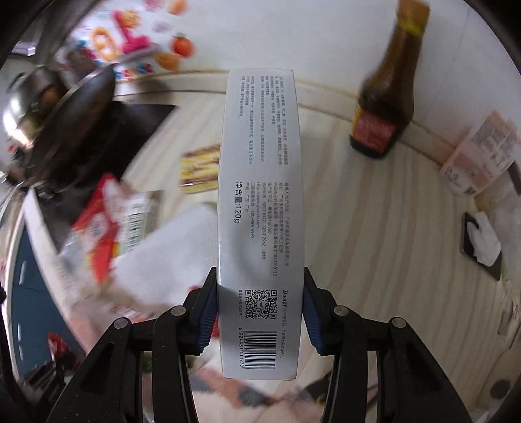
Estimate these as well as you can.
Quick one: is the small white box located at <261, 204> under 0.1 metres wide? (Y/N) Y.
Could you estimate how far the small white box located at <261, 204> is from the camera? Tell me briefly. 0.105 metres from the camera.
